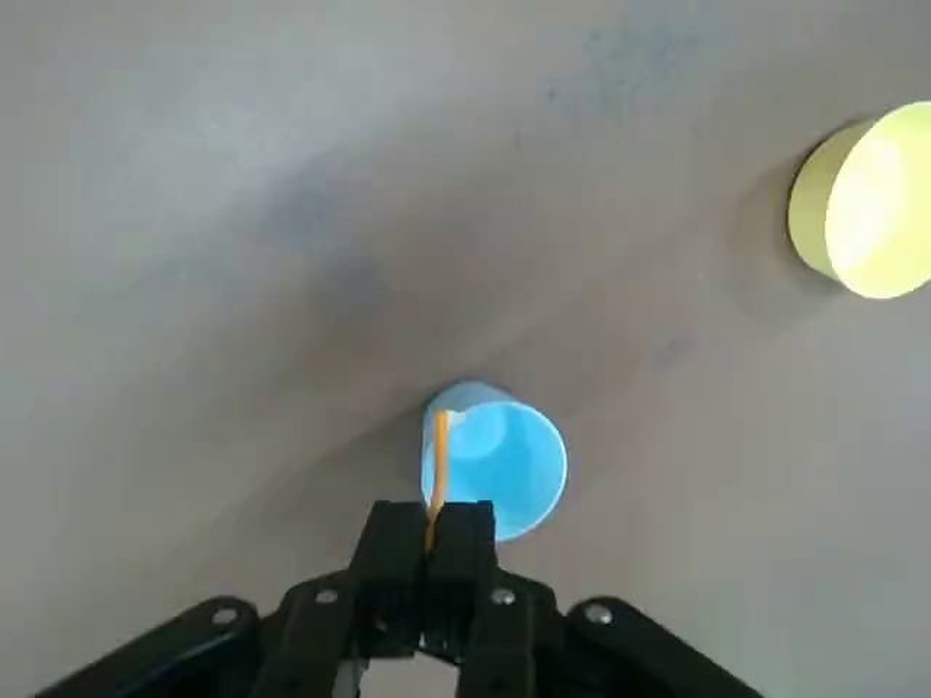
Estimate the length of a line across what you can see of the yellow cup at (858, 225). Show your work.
True size ≈ 10.7 cm
Endpoints: (858, 122), (858, 293)
Apparent size = 293 − 122 = 171 px
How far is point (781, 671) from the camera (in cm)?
53.3
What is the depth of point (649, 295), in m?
0.373
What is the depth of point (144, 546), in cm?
33.9
